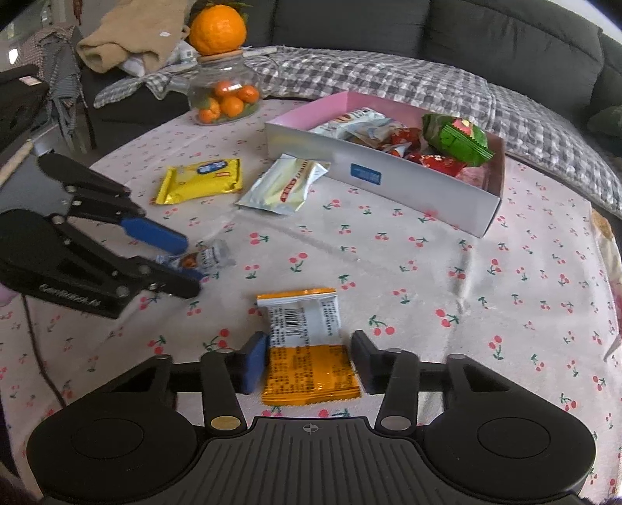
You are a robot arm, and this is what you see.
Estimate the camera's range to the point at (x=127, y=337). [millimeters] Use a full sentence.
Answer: The range from the camera to the point at (x=127, y=337) is 163 mm.
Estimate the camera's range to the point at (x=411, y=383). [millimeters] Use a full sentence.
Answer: The range from the camera to the point at (x=411, y=383) is 72 mm.
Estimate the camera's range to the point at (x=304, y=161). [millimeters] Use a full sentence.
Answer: The range from the camera to the point at (x=304, y=161) is 270 mm.
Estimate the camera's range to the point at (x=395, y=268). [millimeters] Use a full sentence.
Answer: The range from the camera to the point at (x=395, y=268) is 205 mm.
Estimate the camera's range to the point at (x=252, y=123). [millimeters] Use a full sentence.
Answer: The range from the camera to the point at (x=252, y=123) is 421 mm.
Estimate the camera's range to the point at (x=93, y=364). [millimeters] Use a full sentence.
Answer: The range from the camera to the point at (x=93, y=364) is 147 mm.
